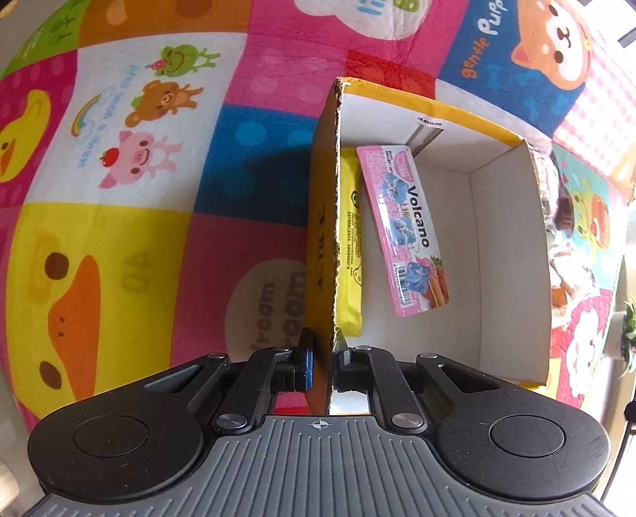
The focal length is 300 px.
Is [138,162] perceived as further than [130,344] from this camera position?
Yes

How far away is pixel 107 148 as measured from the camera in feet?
0.623

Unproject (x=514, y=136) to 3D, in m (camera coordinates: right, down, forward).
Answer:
(0.142, -0.091, 0.169)

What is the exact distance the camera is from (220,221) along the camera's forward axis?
7.77 inches

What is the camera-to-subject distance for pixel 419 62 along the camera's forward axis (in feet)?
0.806

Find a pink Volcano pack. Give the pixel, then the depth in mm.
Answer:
(405,230), 198 mm

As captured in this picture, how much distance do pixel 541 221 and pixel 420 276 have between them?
0.097m

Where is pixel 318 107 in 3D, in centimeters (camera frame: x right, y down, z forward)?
(-0.1, -13.1, 23.0)

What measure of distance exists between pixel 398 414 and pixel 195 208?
18.5 centimetres

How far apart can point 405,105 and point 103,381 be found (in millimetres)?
277

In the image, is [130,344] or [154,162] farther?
[154,162]

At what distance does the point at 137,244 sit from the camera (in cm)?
18.2

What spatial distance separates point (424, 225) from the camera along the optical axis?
201mm

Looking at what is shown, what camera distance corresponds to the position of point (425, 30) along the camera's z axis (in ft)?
0.708

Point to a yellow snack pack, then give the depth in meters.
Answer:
[351, 247], 0.190 meters

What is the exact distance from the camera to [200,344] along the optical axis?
0.594 ft

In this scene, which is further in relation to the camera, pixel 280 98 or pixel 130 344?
pixel 280 98

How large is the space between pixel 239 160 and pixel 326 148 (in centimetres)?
8.9

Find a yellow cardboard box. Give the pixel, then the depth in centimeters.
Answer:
(512,254), 18.7 centimeters

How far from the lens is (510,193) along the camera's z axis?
0.188m
